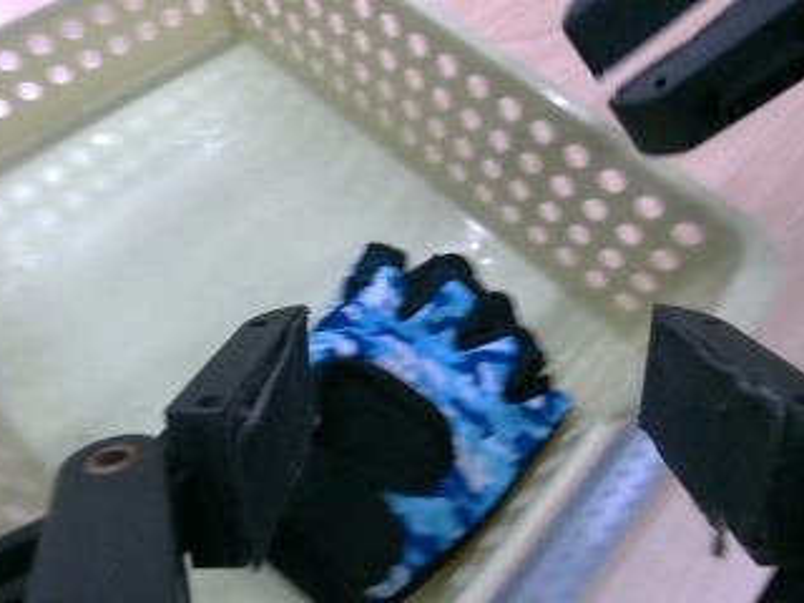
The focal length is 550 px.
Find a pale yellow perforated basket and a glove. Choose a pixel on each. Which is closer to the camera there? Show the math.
Pale yellow perforated basket: pixel (167, 152), depth ≈ 25.8 cm
Glove: pixel (440, 408), depth ≈ 19.2 cm
Compare the depths: 19.2 < 25.8
Closer: glove
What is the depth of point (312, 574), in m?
0.162
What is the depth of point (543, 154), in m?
0.200
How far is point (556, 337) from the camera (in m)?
0.232
